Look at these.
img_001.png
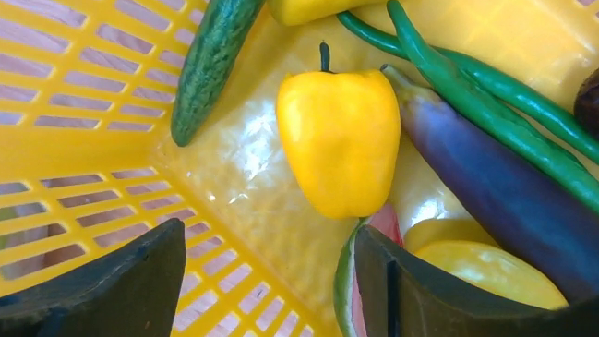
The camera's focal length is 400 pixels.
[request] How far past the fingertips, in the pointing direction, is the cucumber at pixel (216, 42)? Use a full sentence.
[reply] The axial distance from the jaws to the cucumber at pixel (216, 42) is 12.7 cm.
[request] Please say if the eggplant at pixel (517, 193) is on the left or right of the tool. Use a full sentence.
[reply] The lateral correction needed for the eggplant at pixel (517, 193) is to the right.
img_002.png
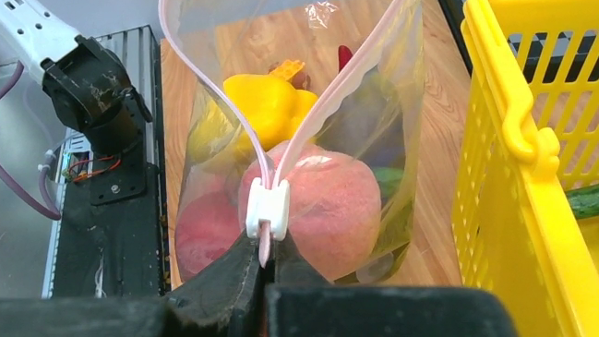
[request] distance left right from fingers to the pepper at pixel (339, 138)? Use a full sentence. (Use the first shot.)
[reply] Compared with the fingertips, the pepper at pixel (339, 138) sits off to the side by 3.4 cm right.
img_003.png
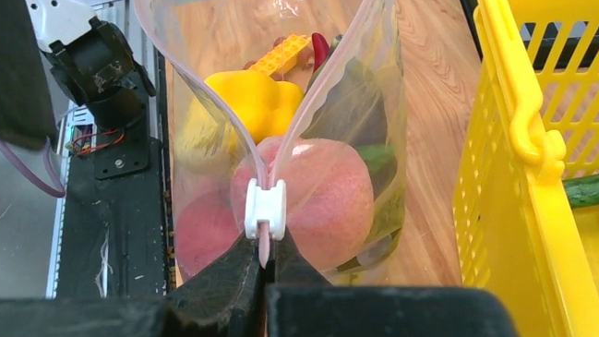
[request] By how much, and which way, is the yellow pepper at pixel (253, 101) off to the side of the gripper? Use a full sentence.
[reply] Lining my fingers up with the yellow pepper at pixel (253, 101) takes a sideways move of 1.3 cm left.
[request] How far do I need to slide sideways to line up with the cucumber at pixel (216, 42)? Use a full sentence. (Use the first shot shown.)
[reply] The off-center distance of the cucumber at pixel (216, 42) from the gripper centerline is 3.4 cm left.
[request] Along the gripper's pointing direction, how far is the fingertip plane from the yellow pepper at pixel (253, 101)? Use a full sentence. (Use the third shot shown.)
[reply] The approach depth from the fingertips to the yellow pepper at pixel (253, 101) is about 9.9 cm.
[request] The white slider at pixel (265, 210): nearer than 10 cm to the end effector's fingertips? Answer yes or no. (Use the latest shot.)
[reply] Yes.
